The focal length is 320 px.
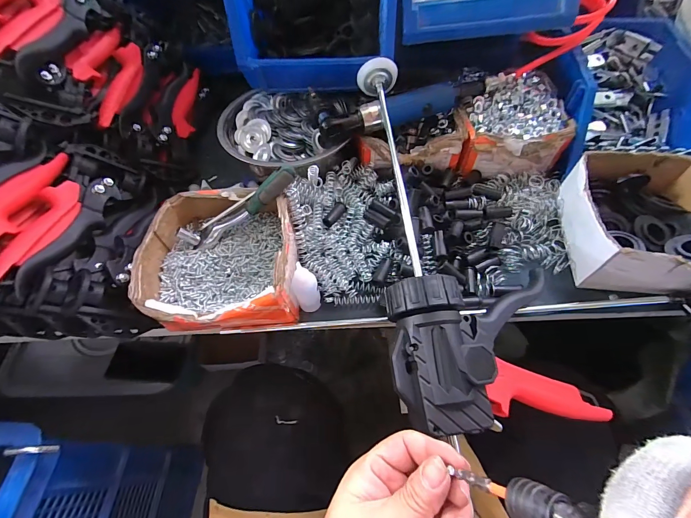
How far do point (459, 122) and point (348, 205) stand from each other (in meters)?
0.184

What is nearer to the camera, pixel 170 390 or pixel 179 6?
pixel 179 6

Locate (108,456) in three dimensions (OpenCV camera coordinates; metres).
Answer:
(-0.373, 0.310, 0.507)

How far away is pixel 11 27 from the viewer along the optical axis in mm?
342

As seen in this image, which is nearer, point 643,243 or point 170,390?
point 643,243

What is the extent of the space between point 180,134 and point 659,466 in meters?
0.557

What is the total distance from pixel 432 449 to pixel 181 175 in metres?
0.462

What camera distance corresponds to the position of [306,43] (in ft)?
1.469

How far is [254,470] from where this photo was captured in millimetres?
351

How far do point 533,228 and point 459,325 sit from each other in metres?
0.203

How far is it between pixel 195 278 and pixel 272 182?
136 millimetres

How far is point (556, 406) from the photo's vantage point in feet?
0.934

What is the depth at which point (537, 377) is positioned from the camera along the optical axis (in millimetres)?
293

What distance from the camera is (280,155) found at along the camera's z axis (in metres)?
0.416

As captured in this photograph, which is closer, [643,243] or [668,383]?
[643,243]

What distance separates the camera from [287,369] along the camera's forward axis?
464 millimetres

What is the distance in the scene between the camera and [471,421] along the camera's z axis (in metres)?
0.248

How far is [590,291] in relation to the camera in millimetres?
360

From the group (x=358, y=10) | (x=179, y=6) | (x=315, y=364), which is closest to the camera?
(x=358, y=10)

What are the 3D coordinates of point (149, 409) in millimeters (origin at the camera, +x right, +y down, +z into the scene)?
(-410, 314, 672)

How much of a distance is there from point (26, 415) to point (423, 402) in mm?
955

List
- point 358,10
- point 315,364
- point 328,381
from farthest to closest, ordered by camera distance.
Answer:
point 315,364 → point 328,381 → point 358,10

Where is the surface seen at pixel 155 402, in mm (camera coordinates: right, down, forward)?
(-396, 300, 673)
